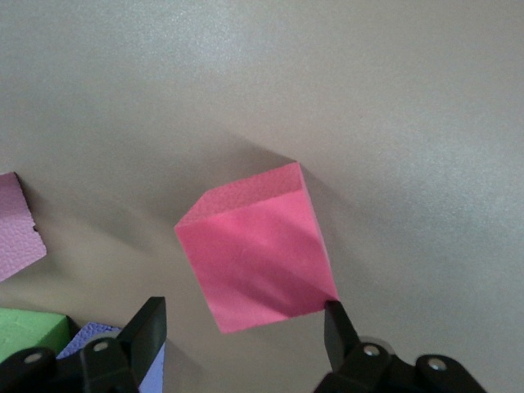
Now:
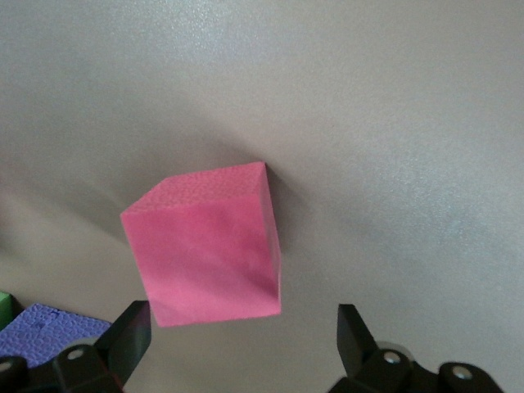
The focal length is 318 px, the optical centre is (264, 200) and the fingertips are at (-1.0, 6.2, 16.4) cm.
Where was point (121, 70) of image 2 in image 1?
[153, 90]
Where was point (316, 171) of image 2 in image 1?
[349, 163]
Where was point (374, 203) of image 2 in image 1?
[411, 189]
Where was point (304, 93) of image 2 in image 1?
[329, 89]
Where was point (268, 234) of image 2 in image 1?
[315, 228]
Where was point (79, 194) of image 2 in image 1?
[123, 212]
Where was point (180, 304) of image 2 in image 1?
[239, 309]
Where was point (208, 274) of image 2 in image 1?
[263, 276]
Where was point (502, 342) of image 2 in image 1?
out of view
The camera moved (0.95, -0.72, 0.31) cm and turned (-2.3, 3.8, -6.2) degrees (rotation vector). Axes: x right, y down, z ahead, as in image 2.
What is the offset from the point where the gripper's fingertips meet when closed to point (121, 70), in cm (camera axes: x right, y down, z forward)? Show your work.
Same point in image 1: (153, 90)
Lens distortion: small
With the camera's turn undone = (153, 90) rotated by (2.3, -3.8, 6.2) degrees = (141, 59)
Disparity in x = 141 - 121 = 20 px
Pixels from centre = 141 - 264 = -123 px
Depth = (focal length * move right - pixels from centre * move ahead) / disparity = (318 * 0.95 - (-123) * 0.31) / 20 = (302.1 - (-38.13)) / 20 = 340.23 / 20 = 17.0 cm
Right of the camera = (x - centre x) * depth / focal length = (121 - 264) * 17.0 / 318 = -7.6 cm
Down from the camera = (y - centre y) * depth / focal length = (70 - 200) * 17.0 / 318 = -6.9 cm
From the fingertips = (right, down, depth) - fingertips = (-7.6, -6.9, 17.0) - (-1.0, 6.2, 16.4) = (-6.6, -13.1, 0.6) cm
Would closing now pinch that exact spot? no
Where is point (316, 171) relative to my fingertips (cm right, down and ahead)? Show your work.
Same point in image 1: (349, 163)
Lens distortion: small
With the camera's turn undone = (349, 163) rotated by (2.3, -3.8, 6.2) degrees = (331, 159)
Disparity in x = 331 - 316 = 15 px
Pixels from centre = 331 - 264 = 67 px
Depth = (focal length * move right - pixels from centre * move ahead) / disparity = (318 * 0.95 - 67 * 0.31) / 15 = (302.1 - 20.77) / 15 = 281.33 / 15 = 18.8 cm
Right of the camera = (x - centre x) * depth / focal length = (316 - 264) * 18.8 / 318 = 3.1 cm
Down from the camera = (y - centre y) * depth / focal length = (171 - 200) * 18.8 / 318 = -1.7 cm
From the fingertips = (right, down, depth) - fingertips = (3.1, -1.7, 18.8) - (-1.0, 6.2, 16.4) = (4.1, -7.9, 2.4) cm
Would closing now pinch that exact spot? no
